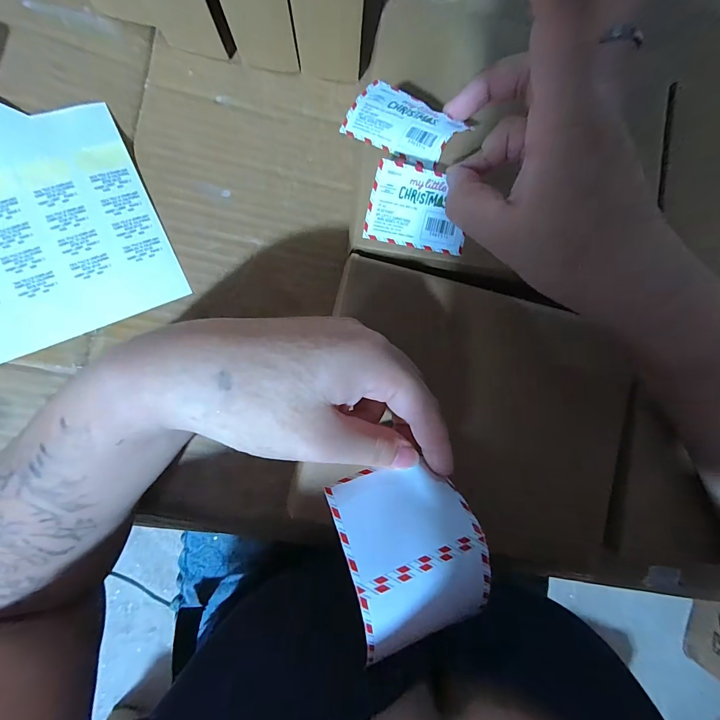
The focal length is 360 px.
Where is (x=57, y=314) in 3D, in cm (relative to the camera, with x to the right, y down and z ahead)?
(-19.4, -2.9, 23.1)

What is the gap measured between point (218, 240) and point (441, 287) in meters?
0.15

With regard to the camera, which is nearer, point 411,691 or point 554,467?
point 411,691

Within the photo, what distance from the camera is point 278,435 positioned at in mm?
140

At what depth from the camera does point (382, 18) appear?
228mm

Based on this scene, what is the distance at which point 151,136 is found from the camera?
0.24m

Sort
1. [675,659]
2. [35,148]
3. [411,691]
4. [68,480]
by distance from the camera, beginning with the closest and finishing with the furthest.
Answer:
[68,480] < [411,691] < [35,148] < [675,659]

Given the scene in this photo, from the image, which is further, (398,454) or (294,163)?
(294,163)

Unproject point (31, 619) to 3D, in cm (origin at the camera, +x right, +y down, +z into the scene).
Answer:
(-18.6, 14.6, 20.4)

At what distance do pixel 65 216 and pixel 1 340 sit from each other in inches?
3.45

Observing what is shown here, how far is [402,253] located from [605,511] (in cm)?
21.5

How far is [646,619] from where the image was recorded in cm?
111.5

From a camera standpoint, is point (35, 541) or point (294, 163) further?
point (294, 163)

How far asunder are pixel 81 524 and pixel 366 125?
259 millimetres

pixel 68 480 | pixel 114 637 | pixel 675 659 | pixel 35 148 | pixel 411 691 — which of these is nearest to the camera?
pixel 68 480

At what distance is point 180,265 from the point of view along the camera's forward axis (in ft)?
0.81

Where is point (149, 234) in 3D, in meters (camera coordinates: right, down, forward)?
(-0.141, -0.084, 0.242)

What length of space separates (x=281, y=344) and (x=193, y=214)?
0.536 feet

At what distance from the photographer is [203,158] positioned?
0.25 metres

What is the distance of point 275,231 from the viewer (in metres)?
0.26

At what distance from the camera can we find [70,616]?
0.22m

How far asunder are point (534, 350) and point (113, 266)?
28.1 cm

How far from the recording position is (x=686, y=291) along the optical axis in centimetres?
18.5
